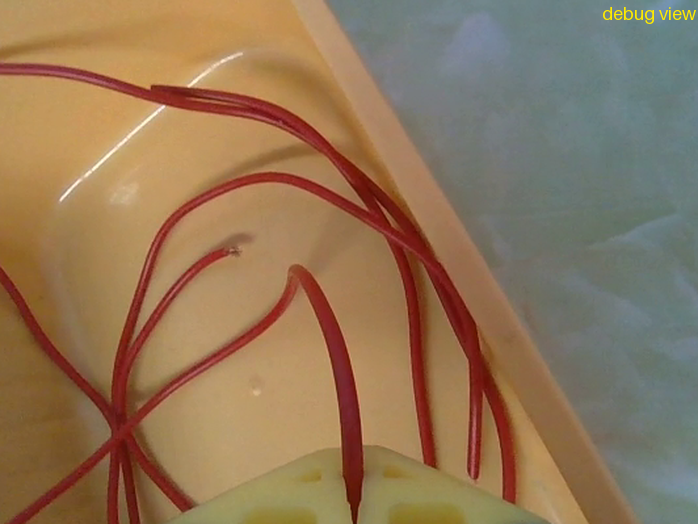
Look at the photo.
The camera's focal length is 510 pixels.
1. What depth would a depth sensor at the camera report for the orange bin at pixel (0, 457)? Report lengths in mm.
About 154 mm.
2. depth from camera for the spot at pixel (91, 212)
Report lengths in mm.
About 195 mm.
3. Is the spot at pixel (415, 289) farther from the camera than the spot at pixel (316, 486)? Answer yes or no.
Yes.
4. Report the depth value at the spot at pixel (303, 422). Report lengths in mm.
About 153 mm.
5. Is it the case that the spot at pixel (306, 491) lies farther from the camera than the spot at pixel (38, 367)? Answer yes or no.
No.
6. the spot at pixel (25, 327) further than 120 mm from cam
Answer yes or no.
Yes.
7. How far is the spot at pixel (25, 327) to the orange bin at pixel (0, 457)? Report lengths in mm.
About 48 mm.
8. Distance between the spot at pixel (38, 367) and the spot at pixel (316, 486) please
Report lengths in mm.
About 150 mm.
